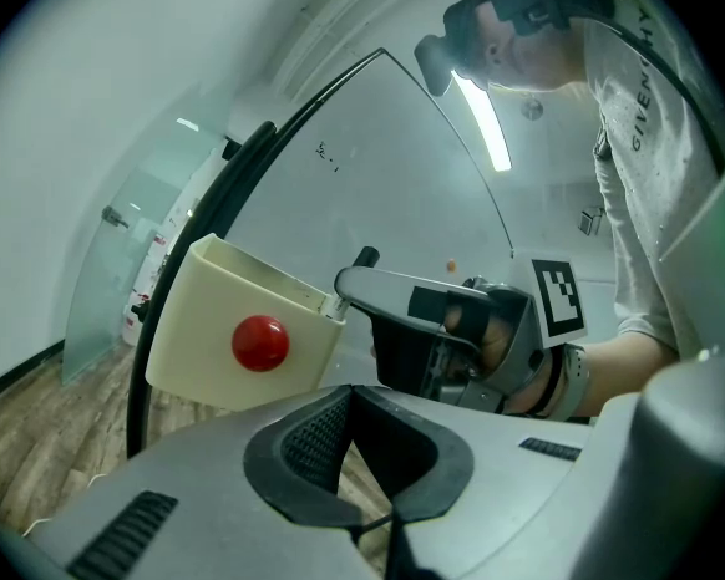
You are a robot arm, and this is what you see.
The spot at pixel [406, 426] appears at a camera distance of 64 millimetres.
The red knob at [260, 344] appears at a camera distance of 89 millimetres.
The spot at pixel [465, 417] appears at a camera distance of 65 millimetres.
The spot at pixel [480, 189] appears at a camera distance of 706 millimetres.
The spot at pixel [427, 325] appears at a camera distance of 111 millimetres.
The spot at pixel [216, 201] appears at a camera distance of 158 millimetres.
